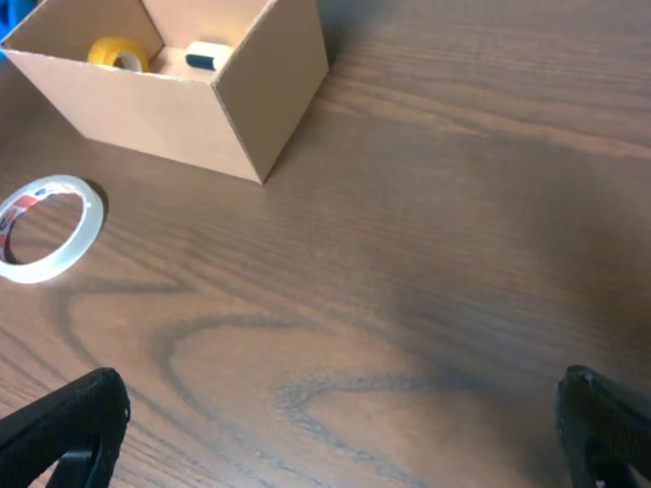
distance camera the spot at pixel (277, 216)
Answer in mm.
Approx. 326 mm
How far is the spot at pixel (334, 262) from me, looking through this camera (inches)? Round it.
Approx. 12 in
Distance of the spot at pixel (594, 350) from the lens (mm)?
Approx. 242 mm
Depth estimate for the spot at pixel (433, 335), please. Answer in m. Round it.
Approx. 0.26 m
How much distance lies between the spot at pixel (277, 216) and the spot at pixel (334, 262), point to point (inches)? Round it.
Approx. 2 in
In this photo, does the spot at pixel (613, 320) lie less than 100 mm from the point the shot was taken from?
No
